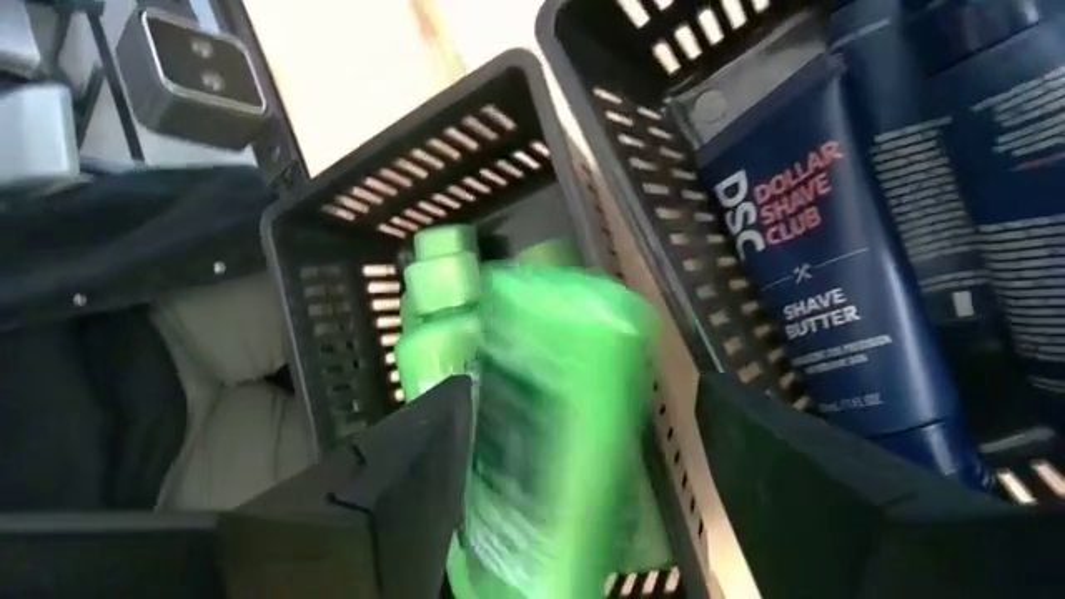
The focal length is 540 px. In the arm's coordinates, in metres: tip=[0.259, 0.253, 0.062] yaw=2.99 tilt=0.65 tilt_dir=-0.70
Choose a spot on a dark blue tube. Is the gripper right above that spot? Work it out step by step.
Dark blue tube: at (789, 183)
Spot straight below the gripper: (674, 363)
Error right in the image ≈ 0.028 m
Error up in the image ≈ 0.046 m
Image right, in the arm's axes = (cos(yaw), sin(yaw)) = (cos(2.99), sin(2.99)) = (-0.989, 0.151)
Image up, in the arm's axes = (-sin(yaw), cos(yaw)) = (-0.151, -0.989)
Move = error right × image right + error up × image up = 0.028 × (-0.989, 0.151) + 0.046 × (-0.151, -0.989) = (-0.035, -0.041) m
Target = tip + move = (0.259, 0.253) + (-0.035, -0.041) = (0.224, 0.212) m
Distance to move = √((-0.035)² + (-0.041)²) = 0.054 m
Lined up (within 0.02 m)? 0.054 ≥ 0.02, so no
